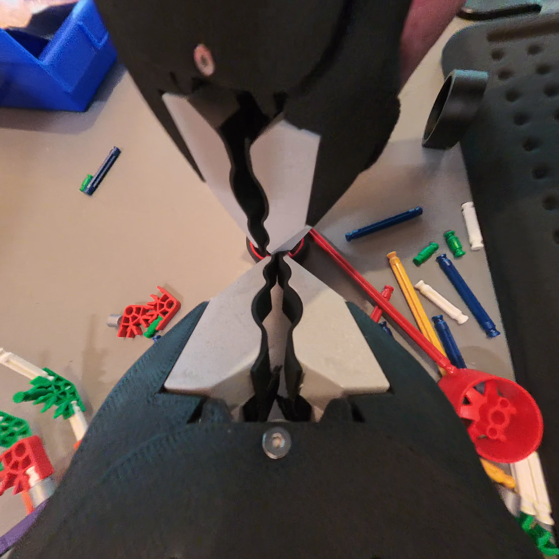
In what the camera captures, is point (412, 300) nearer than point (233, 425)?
No

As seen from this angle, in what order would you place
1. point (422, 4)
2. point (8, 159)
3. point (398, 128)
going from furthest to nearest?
1. point (8, 159)
2. point (398, 128)
3. point (422, 4)

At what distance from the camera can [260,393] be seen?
145 mm

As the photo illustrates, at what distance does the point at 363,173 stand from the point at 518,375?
0.16m

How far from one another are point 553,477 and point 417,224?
148 millimetres

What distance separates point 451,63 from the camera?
192mm

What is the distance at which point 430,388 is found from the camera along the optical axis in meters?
0.06

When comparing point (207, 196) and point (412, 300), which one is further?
point (207, 196)

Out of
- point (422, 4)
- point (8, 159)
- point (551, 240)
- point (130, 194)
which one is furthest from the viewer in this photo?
point (8, 159)

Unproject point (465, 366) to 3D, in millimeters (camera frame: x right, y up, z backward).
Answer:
(105, -49, -132)

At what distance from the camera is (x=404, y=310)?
151 mm

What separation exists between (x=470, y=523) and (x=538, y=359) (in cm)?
13.4

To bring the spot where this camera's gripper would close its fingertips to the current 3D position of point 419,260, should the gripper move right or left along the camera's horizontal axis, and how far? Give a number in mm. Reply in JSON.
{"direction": "right", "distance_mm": 91}

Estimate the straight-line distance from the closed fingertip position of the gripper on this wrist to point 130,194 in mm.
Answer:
165

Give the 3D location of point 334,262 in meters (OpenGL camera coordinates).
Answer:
(0.039, 0.012, -0.168)

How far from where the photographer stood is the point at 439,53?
0.21 meters

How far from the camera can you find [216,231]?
7.51 inches

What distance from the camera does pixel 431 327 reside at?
0.14 m

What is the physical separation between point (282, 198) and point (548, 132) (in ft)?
0.63

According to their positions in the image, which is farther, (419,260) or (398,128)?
(398,128)

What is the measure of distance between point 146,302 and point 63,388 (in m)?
0.07

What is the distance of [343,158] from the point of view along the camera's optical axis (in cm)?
6.5

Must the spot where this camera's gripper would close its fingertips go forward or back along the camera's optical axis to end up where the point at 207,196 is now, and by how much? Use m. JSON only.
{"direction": "forward", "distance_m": 0.051}

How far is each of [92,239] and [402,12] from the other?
0.819 ft

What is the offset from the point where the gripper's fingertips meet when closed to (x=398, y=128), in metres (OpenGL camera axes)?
(0.098, 0.109, -0.041)

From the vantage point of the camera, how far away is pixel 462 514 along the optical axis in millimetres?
40

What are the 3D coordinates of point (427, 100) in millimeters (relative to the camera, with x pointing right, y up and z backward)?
(124, 151, -197)
